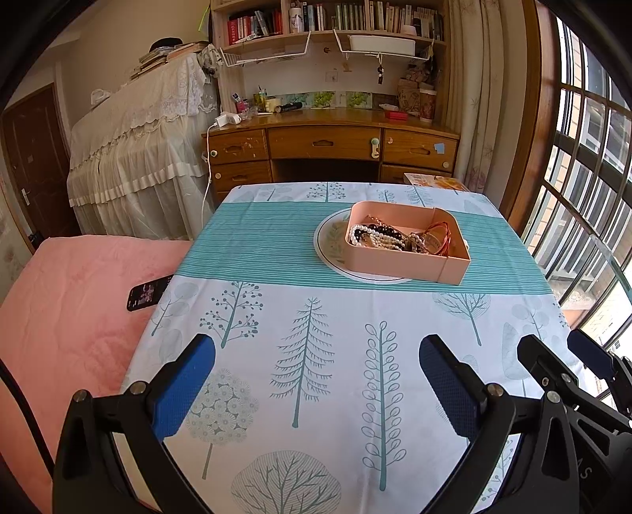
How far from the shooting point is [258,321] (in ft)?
0.959

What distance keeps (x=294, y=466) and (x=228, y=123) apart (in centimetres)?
131.1

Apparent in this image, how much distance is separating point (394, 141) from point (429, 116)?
0.315 m

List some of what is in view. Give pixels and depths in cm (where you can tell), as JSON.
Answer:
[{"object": "pink box", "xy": [399, 266], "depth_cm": 31.7}, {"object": "phone", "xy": [148, 295], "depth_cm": 51.0}, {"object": "wooden desk", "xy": [324, 142], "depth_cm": 93.7}, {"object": "red bangle", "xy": [439, 233]}, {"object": "white pearl strand", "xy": [365, 233]}, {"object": "tree-print cloth", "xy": [316, 355], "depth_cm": 25.6}]

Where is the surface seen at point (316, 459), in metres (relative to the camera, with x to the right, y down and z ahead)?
(0.002, 0.177, 0.174)

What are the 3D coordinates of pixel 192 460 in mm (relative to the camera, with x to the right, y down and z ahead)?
(-124, 196, 166)

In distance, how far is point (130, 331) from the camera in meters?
0.432

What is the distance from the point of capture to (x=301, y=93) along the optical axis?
1.207m

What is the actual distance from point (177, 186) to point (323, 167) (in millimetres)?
761

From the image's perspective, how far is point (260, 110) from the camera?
1170mm

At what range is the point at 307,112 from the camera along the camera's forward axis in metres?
1.098

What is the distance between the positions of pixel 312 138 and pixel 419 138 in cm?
45.4

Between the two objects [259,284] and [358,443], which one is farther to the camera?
[259,284]

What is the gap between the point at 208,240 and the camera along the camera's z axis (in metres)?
0.423

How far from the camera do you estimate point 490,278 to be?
314 millimetres

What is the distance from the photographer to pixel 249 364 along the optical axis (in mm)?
250

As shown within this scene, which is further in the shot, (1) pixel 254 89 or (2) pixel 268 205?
(1) pixel 254 89
